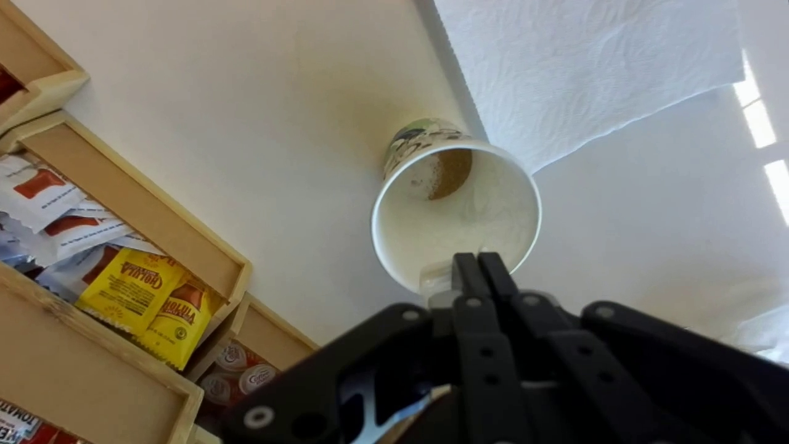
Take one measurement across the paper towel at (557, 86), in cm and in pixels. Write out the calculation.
Real size ≈ 18.4 cm
Opposite edges: (467, 86), (720, 86)
Size in the image = 720 − 467 = 253 px
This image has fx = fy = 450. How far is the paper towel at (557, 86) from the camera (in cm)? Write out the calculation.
Distance = focal length × real size / size in the image = 450 × 18.4 / 253 = 32.7 cm
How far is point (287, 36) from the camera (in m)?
0.294
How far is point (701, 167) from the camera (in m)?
0.359
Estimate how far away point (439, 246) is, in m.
0.294
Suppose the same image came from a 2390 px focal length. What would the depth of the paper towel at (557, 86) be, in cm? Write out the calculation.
Distance = focal length × real size / size in the image = 2390 × 18.4 / 253 = 173.8 cm
